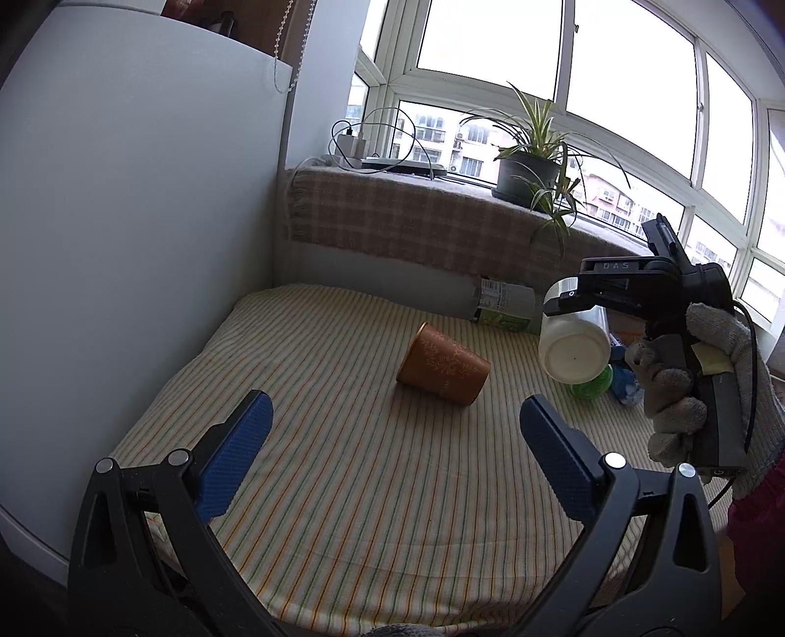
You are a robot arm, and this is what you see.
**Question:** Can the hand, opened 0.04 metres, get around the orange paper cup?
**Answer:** No

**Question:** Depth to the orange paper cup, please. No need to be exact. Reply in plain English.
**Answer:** The orange paper cup sits about 0.29 metres away.

